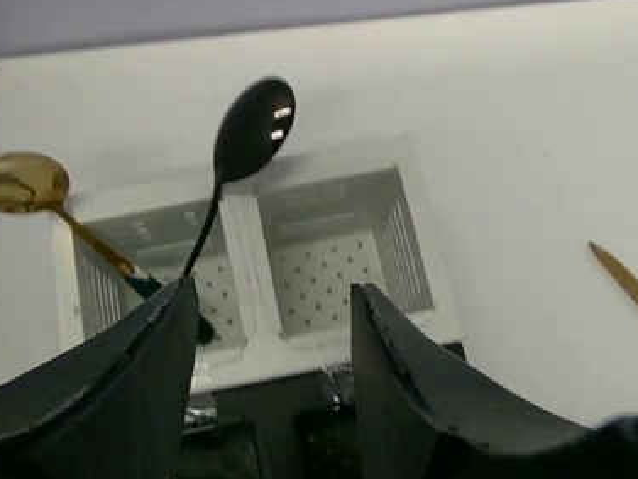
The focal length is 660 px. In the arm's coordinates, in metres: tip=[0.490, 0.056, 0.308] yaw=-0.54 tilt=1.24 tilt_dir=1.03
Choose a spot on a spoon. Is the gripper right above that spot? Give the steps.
Spoon: at (16, 181)
Where the gripper would land: (283, 383)
Error right in the image ≈ -0.112 m
Error up in the image ≈ 0.074 m
Image right, in the arm's axes = (cos(yaw), sin(yaw)) = (cos(-0.54), sin(-0.54)) = (0.858, -0.514)
Image up, in the arm's axes = (-sin(yaw), cos(yaw)) = (0.514, 0.858)
Move = error right * image right + error up * image up = -0.112 * (0.858, -0.514) + 0.074 * (0.514, 0.858) = (-0.058, 0.121) m
New position = tip + move = (0.490, 0.056) + (-0.058, 0.121) = (0.432, 0.177) m
Distance to move = sqrt((-0.058)^2 + 0.121^2) = 0.134 m
Lined up (within 0.02 m)? 0.134 >= 0.02, so no
